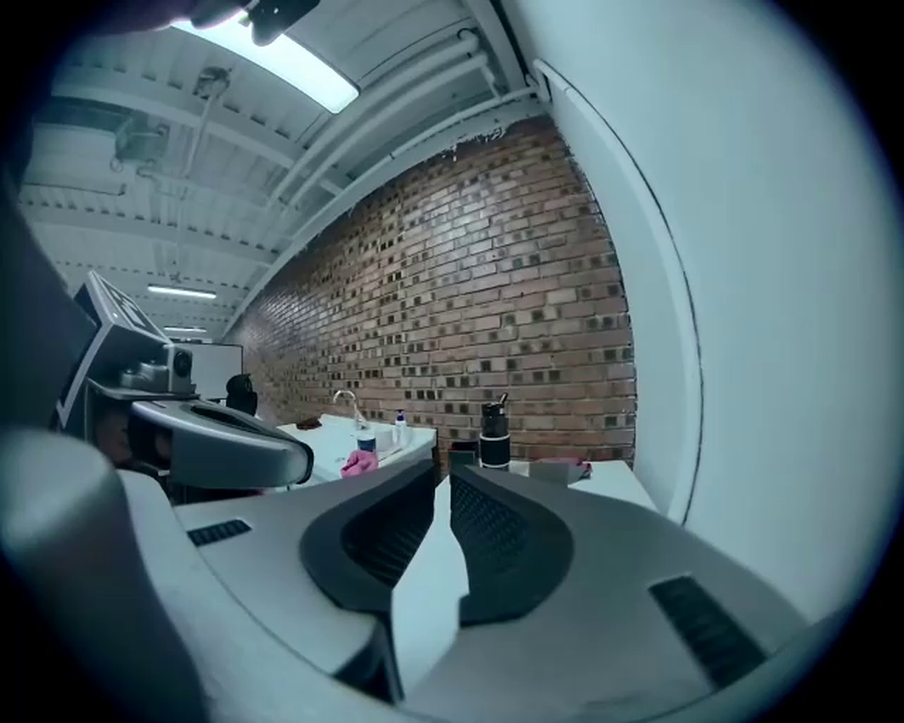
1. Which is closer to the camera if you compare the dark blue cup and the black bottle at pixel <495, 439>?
Looks like the black bottle.
